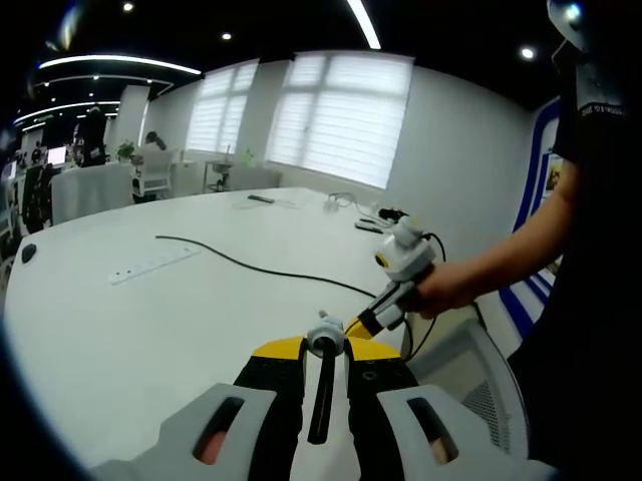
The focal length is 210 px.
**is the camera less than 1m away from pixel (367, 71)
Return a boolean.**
False

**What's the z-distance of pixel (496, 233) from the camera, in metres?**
1.764m.

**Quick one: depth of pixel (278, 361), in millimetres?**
80mm.

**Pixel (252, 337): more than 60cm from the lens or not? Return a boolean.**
False

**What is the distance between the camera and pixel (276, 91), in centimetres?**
260.8cm.

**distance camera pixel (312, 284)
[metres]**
0.548m.

